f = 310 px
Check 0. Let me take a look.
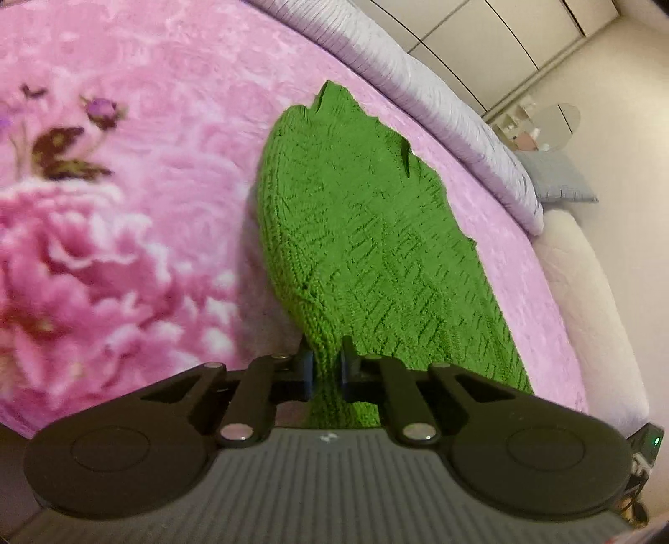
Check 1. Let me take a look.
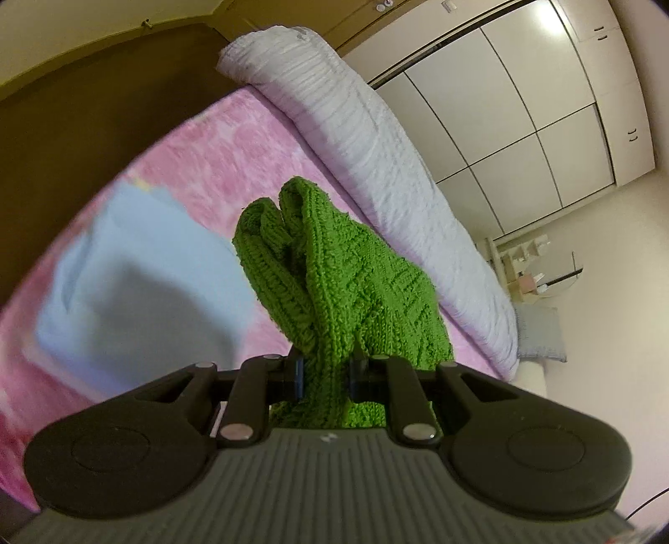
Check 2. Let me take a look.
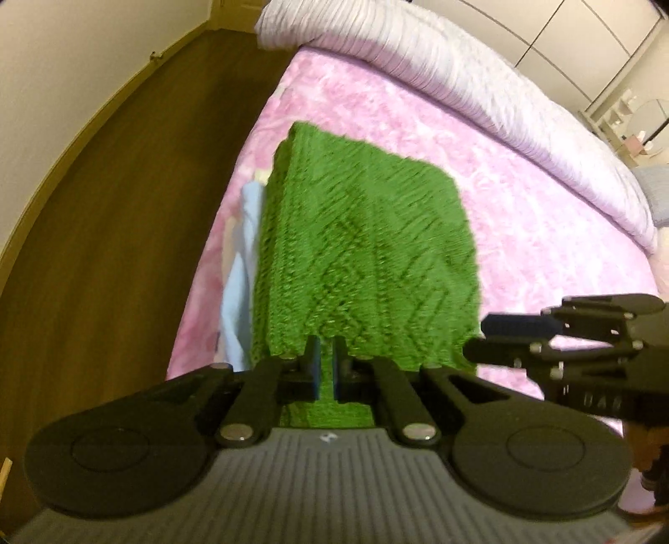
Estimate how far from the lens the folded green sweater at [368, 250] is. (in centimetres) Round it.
About 22 centimeters
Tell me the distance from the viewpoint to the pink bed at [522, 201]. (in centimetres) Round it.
About 65 centimeters
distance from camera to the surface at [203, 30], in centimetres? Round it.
About 151 centimeters
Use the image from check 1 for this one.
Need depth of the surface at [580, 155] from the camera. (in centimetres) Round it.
About 172 centimeters
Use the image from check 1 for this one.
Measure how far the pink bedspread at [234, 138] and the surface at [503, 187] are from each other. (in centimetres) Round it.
About 220 centimeters
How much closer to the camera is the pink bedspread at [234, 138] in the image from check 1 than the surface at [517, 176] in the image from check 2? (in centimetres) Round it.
10 centimeters
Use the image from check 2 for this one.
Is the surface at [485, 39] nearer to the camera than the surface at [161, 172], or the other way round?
The surface at [161, 172]
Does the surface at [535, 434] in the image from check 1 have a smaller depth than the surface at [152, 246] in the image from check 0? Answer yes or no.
Yes
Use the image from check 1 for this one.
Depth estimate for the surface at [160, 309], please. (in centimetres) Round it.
About 34 centimeters
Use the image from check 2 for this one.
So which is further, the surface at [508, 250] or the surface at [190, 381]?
The surface at [508, 250]
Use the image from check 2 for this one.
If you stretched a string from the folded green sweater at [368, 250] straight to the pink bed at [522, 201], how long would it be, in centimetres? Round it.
About 65 centimeters
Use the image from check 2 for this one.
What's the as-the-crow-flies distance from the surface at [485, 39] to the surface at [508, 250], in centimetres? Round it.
About 183 centimeters
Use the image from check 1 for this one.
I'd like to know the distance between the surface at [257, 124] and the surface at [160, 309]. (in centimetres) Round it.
About 52 centimeters
